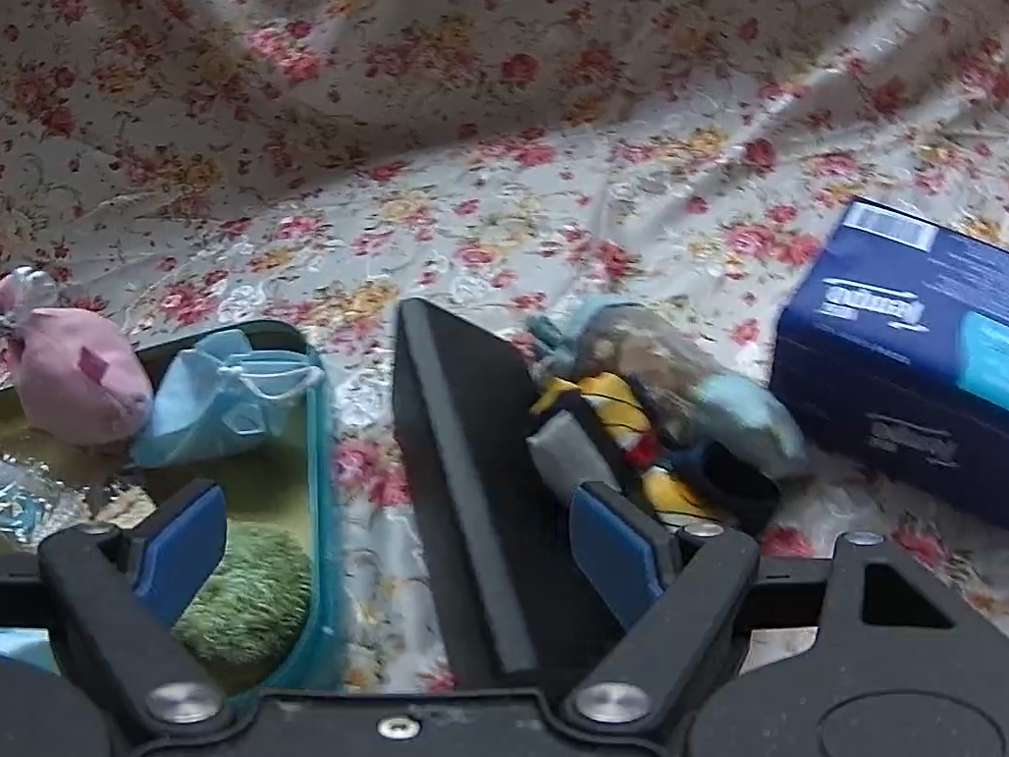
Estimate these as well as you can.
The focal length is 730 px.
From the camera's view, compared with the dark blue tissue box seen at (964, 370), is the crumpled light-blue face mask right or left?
left
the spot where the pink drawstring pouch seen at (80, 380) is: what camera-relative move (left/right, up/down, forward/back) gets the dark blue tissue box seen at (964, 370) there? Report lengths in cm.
left 33.1 cm, then down 1.0 cm, then forward 10.7 cm
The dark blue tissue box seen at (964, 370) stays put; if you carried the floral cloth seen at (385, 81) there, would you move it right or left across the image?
right
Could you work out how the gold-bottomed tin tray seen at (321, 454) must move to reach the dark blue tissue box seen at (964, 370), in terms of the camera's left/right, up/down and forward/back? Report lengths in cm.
right 22.2 cm, then up 3.8 cm, then back 10.2 cm
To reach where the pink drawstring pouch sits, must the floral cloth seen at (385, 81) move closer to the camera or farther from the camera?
closer
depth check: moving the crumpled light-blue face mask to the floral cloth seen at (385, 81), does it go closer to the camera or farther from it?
farther
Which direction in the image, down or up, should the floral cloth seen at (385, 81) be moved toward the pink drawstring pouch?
down
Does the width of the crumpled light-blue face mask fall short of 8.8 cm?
yes
